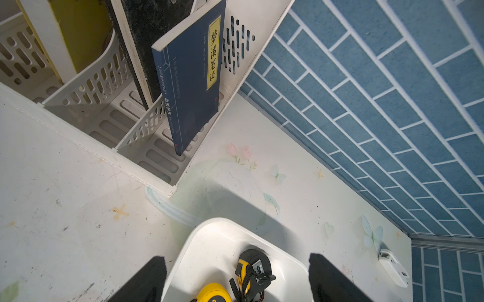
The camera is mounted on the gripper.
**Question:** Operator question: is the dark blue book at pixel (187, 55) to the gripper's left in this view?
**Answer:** Yes.

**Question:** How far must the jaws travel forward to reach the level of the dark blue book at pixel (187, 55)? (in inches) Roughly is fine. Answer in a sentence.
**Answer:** In the gripper's forward direction, the gap from the tips to the dark blue book at pixel (187, 55) measures 6 inches.

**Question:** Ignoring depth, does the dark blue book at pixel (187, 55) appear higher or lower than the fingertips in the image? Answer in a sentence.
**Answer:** In the image, the dark blue book at pixel (187, 55) appears higher than the fingertips.

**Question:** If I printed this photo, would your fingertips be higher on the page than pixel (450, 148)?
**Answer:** No.

